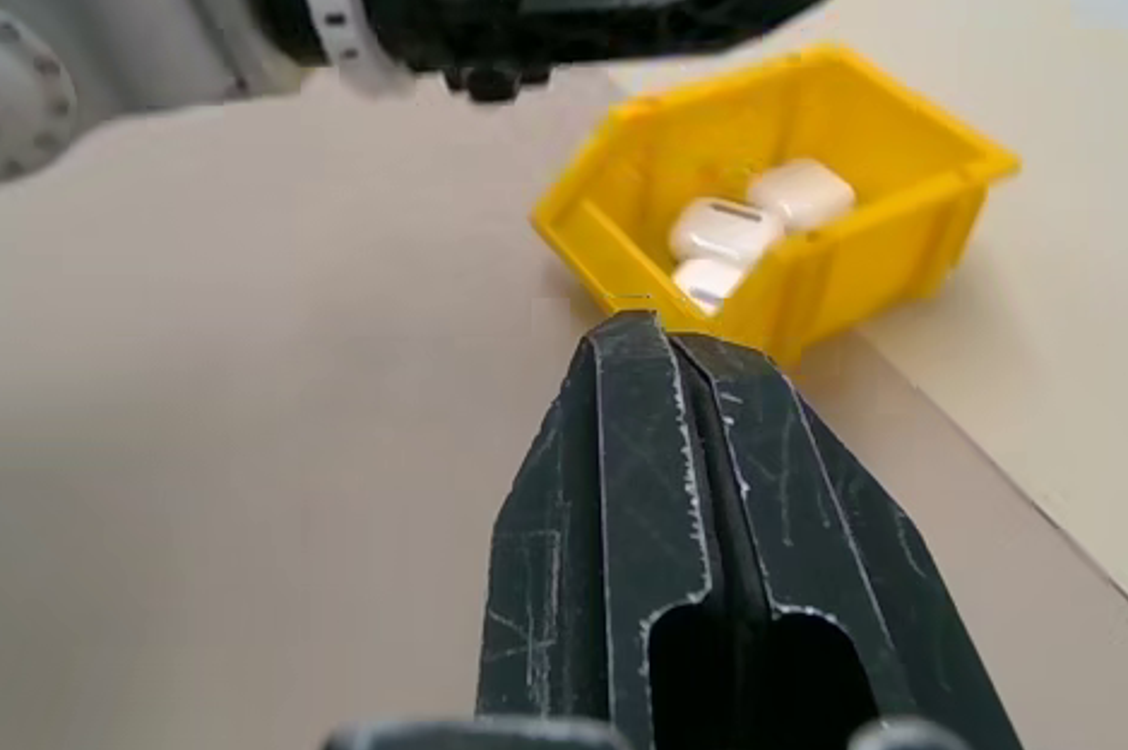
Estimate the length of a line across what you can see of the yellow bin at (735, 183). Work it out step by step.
True size ≈ 14.7 cm
Edges: (618, 108), (911, 297)
Apparent size = √((911 - 618)² + (297 - 108)²) = 349 px
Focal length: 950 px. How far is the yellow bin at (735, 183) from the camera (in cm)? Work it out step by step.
Distance = focal length × true size / apparent size = 950 × 14.7 / 349 = 40.0 cm
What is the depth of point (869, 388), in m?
0.383
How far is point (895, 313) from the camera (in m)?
0.416
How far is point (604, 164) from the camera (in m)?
0.396
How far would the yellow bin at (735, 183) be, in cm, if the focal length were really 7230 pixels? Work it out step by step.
Distance = focal length × true size / apparent size = 7230 × 14.7 / 349 = 304.5 cm
